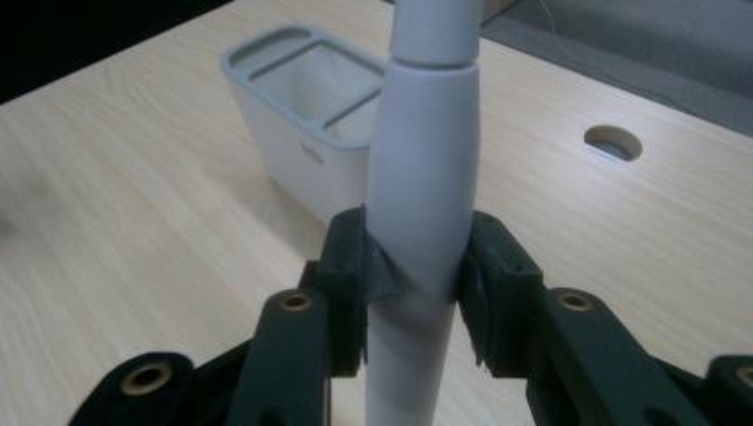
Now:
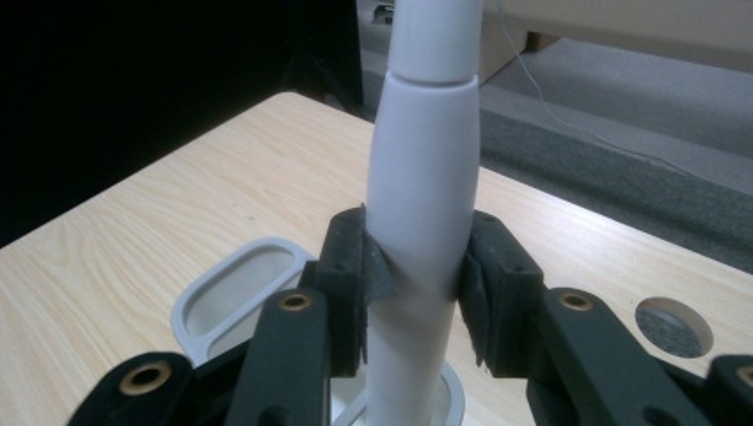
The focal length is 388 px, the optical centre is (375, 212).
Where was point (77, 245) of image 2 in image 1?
[122, 81]
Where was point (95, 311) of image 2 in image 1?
[143, 123]
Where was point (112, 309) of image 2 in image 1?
[157, 122]
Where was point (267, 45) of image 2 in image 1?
out of view
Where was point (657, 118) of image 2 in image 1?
[668, 56]
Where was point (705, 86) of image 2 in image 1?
[725, 26]
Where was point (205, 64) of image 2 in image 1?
out of view
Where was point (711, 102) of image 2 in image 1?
[726, 43]
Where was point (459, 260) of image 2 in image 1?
on the gripper
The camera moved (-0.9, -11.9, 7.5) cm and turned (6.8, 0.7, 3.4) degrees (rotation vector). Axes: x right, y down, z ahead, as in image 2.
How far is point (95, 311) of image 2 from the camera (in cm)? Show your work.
Same point in image 1: (143, 123)
Lens distortion: small
With the camera's turn undone = (143, 123) rotated by (-6.8, -0.7, -3.4) degrees = (137, 184)
Disparity in y = 184 - 311 = -127 px
Pixels from centre = 184 - 212 = -28 px
Depth = (focal length * move down - pixels from centre * move ahead) / disparity = (388 * (-11.9) - (-28) * 7.5) / (-127) = (-4617.2 - (-210)) / (-127) = -4407.2 / (-127) = 34.7 cm
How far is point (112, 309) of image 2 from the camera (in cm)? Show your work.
Same point in image 1: (157, 122)
Lens distortion: small
With the camera's turn undone = (157, 122) rotated by (-6.8, -0.7, -3.4) degrees = (151, 182)
Disparity in y = 182 - 309 = -127 px
Pixels from centre = 182 - 212 = -30 px
Depth = (focal length * move down - pixels from centre * move ahead) / disparity = (388 * (-11.9) - (-30) * 7.5) / (-127) = (-4617.2 - (-225)) / (-127) = -4392.2 / (-127) = 34.6 cm
